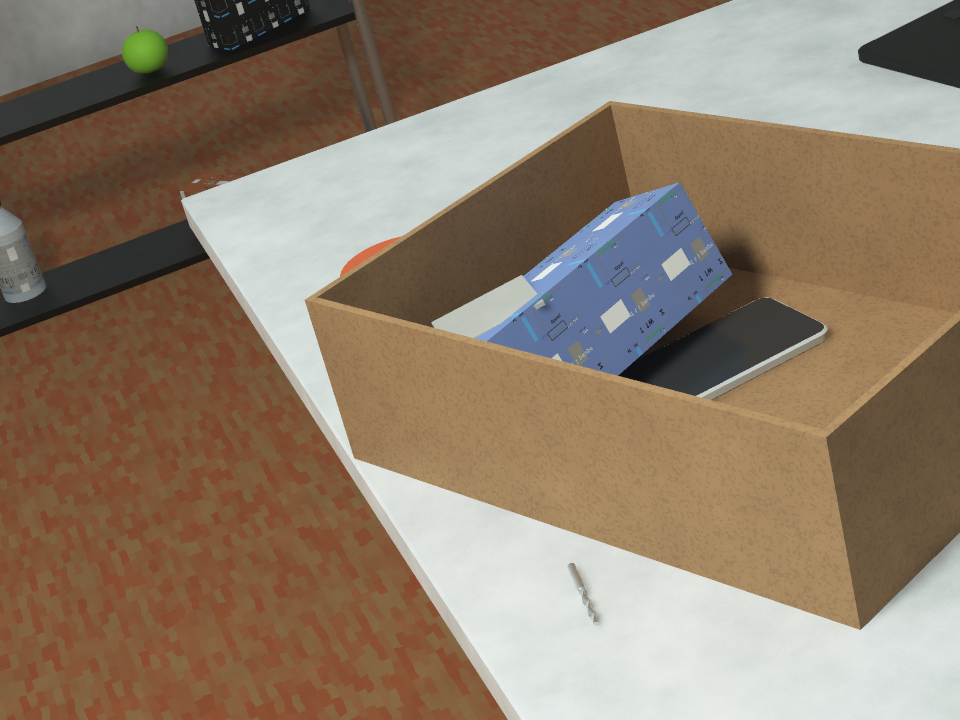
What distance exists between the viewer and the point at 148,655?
7.616 feet

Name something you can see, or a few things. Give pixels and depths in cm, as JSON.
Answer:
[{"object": "phone", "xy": [730, 350], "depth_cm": 130.7}]

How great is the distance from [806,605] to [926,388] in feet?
0.43

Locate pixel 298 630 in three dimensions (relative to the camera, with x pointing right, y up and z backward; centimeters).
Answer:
(-20.6, -30.8, -229.4)

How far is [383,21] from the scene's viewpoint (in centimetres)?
409.1

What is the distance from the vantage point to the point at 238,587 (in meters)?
2.40

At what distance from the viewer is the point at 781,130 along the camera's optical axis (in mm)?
1323

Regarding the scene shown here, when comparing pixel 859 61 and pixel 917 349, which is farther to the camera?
pixel 859 61

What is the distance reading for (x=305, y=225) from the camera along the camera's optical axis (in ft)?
5.49

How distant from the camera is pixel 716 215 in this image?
1407 mm

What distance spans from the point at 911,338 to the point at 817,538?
0.945 feet

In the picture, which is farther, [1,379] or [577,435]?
[1,379]

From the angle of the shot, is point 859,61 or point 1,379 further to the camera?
point 1,379

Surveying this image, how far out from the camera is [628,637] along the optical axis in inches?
42.86

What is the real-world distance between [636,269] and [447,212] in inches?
5.31

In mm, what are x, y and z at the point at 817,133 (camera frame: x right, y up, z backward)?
(218, 146, -1302)

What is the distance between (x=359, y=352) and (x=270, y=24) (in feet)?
6.70

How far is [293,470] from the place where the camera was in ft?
8.56
